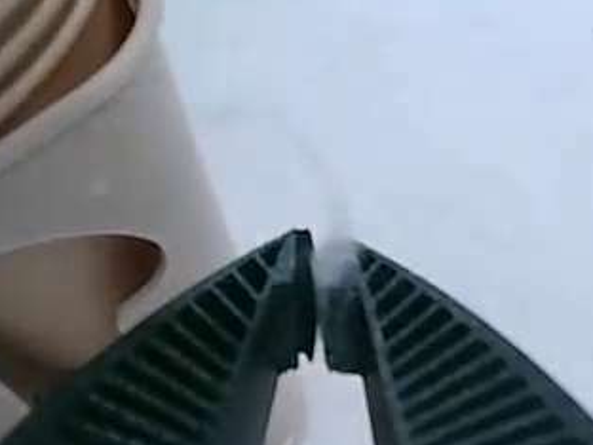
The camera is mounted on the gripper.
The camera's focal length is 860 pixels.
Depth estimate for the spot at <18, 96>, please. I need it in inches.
The camera is 4.1 inches from the spot at <18, 96>.
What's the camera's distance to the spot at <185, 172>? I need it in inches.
5.3 inches.
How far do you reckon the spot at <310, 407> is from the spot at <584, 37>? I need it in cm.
Somewhere around 16.1 centimeters.
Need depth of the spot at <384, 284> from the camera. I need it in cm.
Depth: 12.6 centimeters.
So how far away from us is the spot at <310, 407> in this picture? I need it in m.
Its depth is about 0.248 meters.
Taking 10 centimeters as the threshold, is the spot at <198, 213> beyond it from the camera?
Yes.
